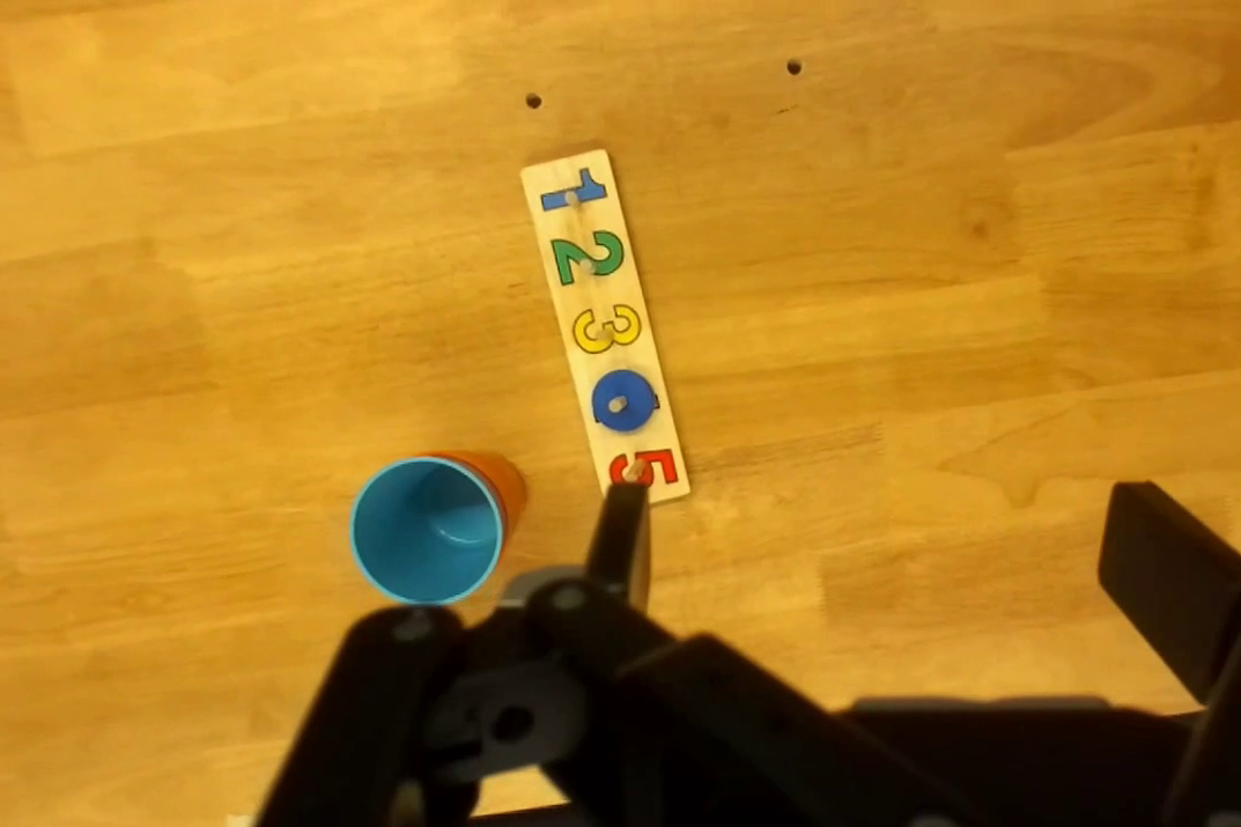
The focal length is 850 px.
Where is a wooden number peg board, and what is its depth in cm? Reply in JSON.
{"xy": [584, 294], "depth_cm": 52.8}
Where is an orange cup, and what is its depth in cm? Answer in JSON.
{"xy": [505, 485], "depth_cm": 48.5}
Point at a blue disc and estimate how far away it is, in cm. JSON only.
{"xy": [626, 403], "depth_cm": 53.4}
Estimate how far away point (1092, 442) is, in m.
0.54
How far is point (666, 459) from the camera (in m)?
0.53
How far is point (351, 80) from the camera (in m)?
0.52
